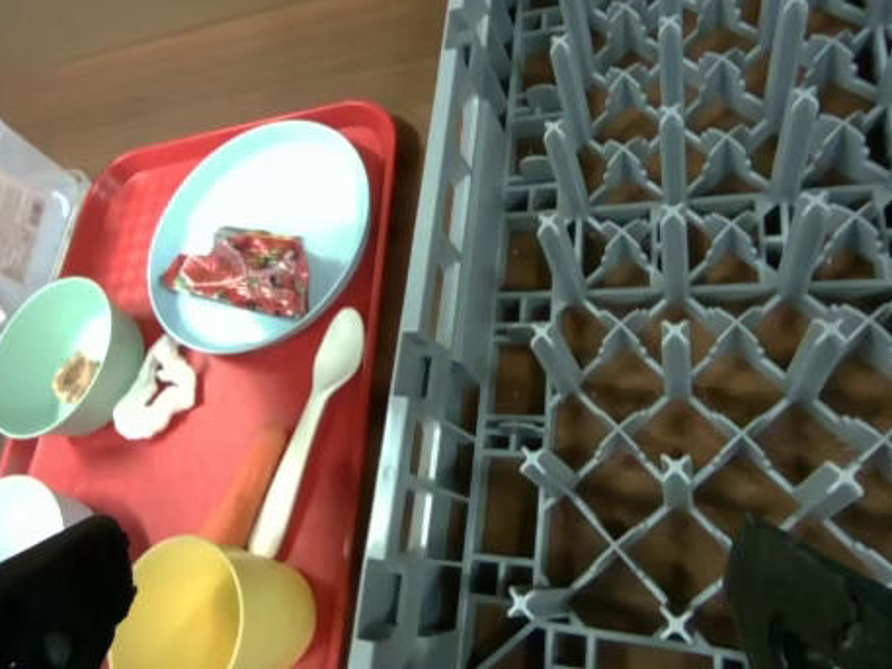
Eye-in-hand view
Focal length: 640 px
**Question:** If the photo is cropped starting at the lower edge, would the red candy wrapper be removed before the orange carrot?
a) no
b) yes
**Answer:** a

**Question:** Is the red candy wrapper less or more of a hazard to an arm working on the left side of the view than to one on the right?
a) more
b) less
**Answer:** a

